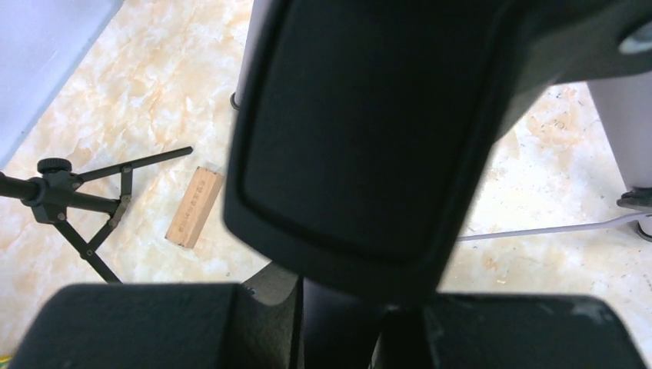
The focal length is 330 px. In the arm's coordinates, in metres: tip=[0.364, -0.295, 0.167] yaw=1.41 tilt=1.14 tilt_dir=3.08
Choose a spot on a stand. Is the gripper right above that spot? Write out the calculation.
Stand: at (369, 131)
Where the gripper would land: (364, 249)
Error right in the picture ≈ 0.026 m
Error up in the picture ≈ -0.003 m
Picture right, in the arm's axes = (cos(yaw), sin(yaw)) = (cos(1.41), sin(1.41)) = (0.160, 0.987)
Picture up, in the arm's axes = (-sin(yaw), cos(yaw)) = (-0.987, 0.160)
Move = error right × picture right + error up × picture up = 0.026 × (0.160, 0.987) + (-0.003) × (-0.987, 0.160) = (0.007, 0.025) m
Goal = tip + move = (0.364, -0.295) + (0.007, 0.025) = (0.371, -0.270) m
Distance to move = √(0.007² + 0.025²) = 0.026 m
Lined up (within 0.02 m)? 0.026 ≥ 0.02, so no
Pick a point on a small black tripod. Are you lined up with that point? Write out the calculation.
Small black tripod: at (69, 204)
Where the gripper would land: (364, 249)
Error right in the picture ≈ -0.235 m
Error up in the picture ≈ 0.033 m
Picture right, in the arm's axes = (cos(yaw), sin(yaw)) = (cos(1.41), sin(1.41)) = (0.160, 0.987)
Picture up, in the arm's axes = (-sin(yaw), cos(yaw)) = (-0.987, 0.160)
Move = error right × picture right + error up × picture up = -0.235 × (0.160, 0.987) + 0.033 × (-0.987, 0.160) = (-0.070, -0.227) m
Goal = tip + move = (0.364, -0.295) + (-0.070, -0.227) = (0.294, -0.522) m
Distance to move = √((-0.070)² + (-0.227)²) = 0.238 m
Lined up (within 0.02 m)? 0.238 ≥ 0.02, so no
